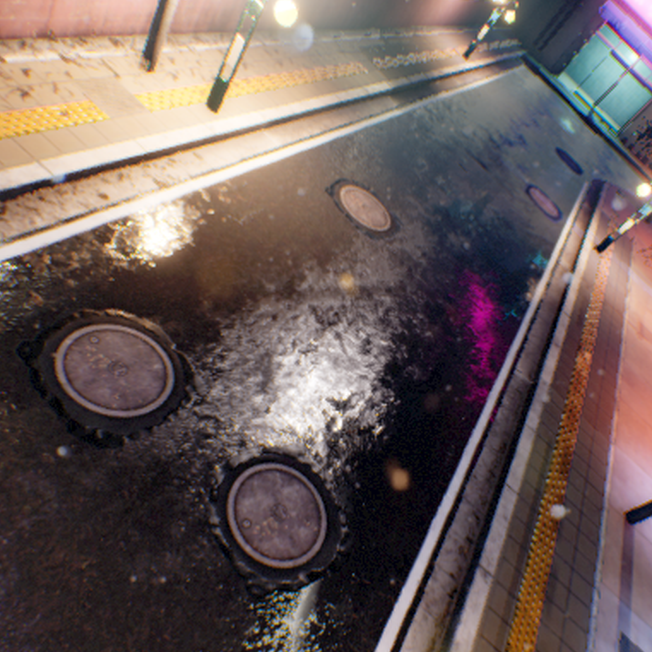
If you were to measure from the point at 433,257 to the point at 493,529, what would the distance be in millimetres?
5286

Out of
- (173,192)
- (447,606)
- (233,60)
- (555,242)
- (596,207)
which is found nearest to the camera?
(447,606)

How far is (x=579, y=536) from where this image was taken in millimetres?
6944

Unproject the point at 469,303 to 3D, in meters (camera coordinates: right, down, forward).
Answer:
(2.61, -0.37, 9.69)

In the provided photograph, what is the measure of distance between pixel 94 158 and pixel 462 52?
17257 mm

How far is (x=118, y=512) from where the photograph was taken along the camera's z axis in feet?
14.9

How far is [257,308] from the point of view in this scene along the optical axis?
6852mm

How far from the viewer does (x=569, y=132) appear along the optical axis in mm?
23029

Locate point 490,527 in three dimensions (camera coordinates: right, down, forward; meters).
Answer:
(1.97, 2.42, 6.22)

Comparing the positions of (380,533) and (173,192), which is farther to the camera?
(173,192)

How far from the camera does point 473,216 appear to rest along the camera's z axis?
39.9 ft

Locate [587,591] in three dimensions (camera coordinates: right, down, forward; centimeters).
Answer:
(329, 333, 638)

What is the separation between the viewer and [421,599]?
5.38m

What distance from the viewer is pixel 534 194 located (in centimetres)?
1551

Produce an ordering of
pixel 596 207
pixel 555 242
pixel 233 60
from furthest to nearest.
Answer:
pixel 596 207 → pixel 555 242 → pixel 233 60

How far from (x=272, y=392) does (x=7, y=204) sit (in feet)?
10.7

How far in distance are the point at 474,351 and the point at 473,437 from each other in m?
1.82

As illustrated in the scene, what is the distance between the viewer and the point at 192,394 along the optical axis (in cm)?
561

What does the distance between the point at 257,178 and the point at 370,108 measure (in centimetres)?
529

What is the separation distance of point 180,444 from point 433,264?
20.2 ft

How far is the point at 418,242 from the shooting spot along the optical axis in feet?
33.1

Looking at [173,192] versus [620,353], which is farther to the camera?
[620,353]

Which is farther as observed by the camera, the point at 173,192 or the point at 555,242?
the point at 555,242
